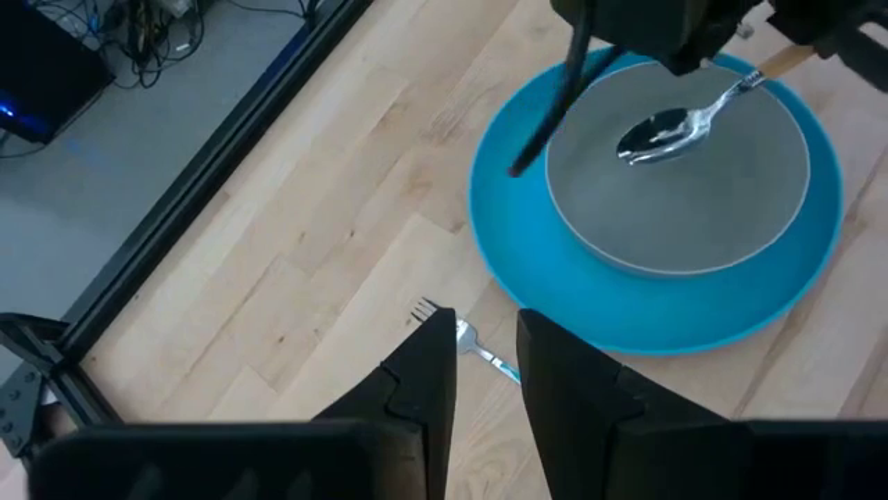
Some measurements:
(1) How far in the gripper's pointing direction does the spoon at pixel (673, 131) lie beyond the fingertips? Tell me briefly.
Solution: About 236 millimetres along the axis.
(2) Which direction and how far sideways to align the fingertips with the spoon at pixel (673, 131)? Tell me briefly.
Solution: Should be 152 millimetres right.
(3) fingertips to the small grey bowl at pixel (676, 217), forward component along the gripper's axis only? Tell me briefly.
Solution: 222 millimetres.
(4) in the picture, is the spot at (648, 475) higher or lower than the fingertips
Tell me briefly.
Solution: In the picture, the spot at (648, 475) appears lower than the fingertips.
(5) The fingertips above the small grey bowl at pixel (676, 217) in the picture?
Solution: No.
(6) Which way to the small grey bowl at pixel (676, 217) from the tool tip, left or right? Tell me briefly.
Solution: Right, as far as I can tell.
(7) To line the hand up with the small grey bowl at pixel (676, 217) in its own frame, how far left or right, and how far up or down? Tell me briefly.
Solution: The gripper should go 157 millimetres right and 31 millimetres down.
